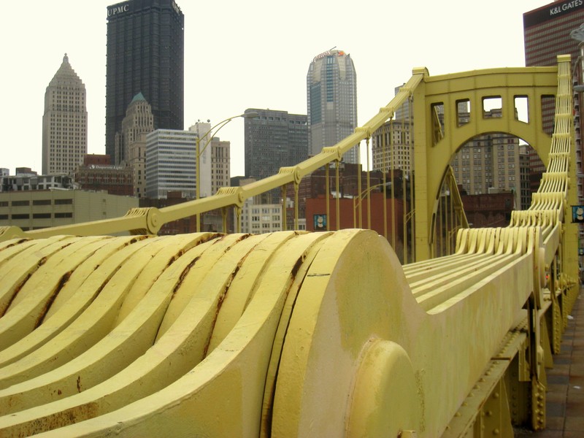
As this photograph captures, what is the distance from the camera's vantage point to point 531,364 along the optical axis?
815cm

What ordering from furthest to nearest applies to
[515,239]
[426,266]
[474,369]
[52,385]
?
[515,239]
[426,266]
[474,369]
[52,385]

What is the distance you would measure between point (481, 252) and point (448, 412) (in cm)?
636

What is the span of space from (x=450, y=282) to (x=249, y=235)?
214 cm

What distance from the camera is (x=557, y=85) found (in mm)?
21609

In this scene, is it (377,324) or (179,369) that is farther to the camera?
(377,324)

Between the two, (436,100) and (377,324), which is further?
(436,100)

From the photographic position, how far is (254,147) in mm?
77688

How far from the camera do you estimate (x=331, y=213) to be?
26.9 meters

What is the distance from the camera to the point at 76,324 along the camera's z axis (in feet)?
8.86

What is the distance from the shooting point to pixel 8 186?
1977 inches

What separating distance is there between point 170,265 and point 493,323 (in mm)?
2717

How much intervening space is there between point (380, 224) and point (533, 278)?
923 inches

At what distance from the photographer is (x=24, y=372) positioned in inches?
91.4

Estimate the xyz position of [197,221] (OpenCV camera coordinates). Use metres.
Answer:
(-1.32, 0.04, 9.28)

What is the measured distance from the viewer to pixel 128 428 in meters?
1.52

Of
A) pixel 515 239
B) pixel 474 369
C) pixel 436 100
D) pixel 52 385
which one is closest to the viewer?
pixel 52 385

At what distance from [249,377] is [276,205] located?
1419cm

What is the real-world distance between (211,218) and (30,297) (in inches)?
1160

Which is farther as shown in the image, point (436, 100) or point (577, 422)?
point (436, 100)

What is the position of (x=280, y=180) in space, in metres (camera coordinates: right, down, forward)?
(-0.18, -0.61, 10.48)

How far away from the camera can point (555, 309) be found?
15.3m

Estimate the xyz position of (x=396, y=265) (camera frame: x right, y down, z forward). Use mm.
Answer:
(430, 192, 2740)
